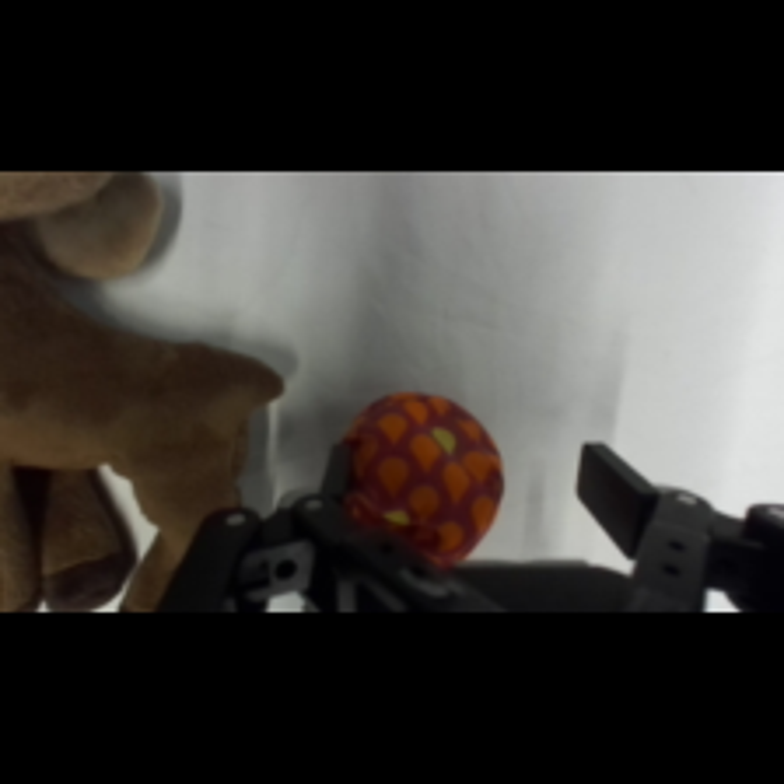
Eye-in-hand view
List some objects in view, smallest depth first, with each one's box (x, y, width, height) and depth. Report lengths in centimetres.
1. brown plush toy: [0, 172, 284, 440], 12.1 cm
2. orange patterned ball: [346, 392, 158, 175], 13.8 cm

